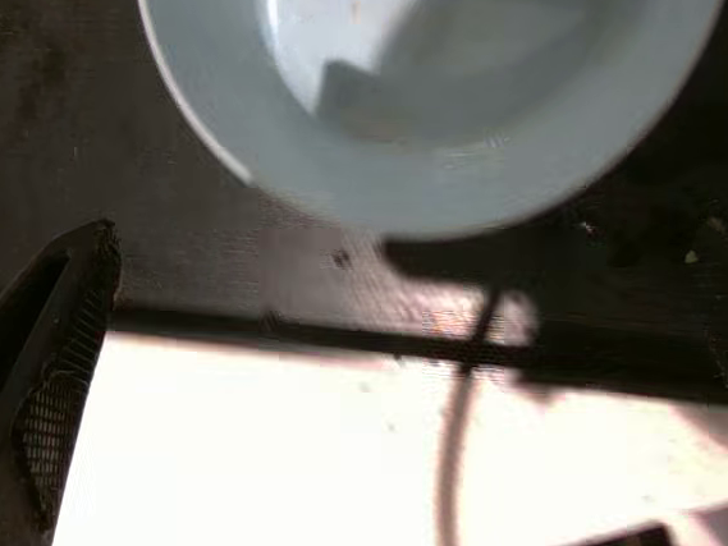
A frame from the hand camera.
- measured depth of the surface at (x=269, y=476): 10.1 in.
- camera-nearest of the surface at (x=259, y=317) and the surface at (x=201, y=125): The surface at (x=201, y=125).
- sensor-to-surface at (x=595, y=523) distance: 9.3 in.
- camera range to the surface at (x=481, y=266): 9.0 in.
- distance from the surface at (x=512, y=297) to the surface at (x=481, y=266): 0.5 in.
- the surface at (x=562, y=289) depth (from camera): 8.8 in.
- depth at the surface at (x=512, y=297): 8.9 in.
